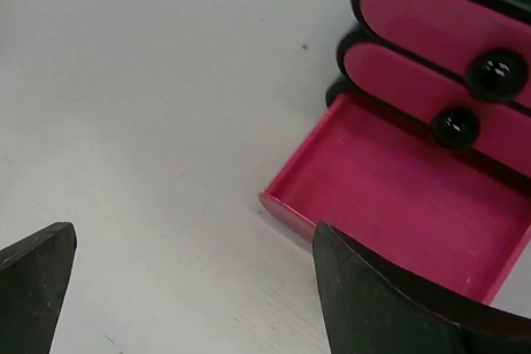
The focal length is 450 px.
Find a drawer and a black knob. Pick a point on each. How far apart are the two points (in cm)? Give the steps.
Drawer: pixel (435, 23), depth ≈ 25.7 cm
Black knob: pixel (495, 77), depth ≈ 23.8 cm
Difference across the image ≈ 4.3 cm
Depth difference = 25.7 - 23.8 = 1.9 cm
Distance = √(difference across the image² + depth difference²) = √(4.3² + 1.9²) = 4.7 cm
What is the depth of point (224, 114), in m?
0.426
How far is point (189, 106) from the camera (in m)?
0.433
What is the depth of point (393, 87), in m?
0.321
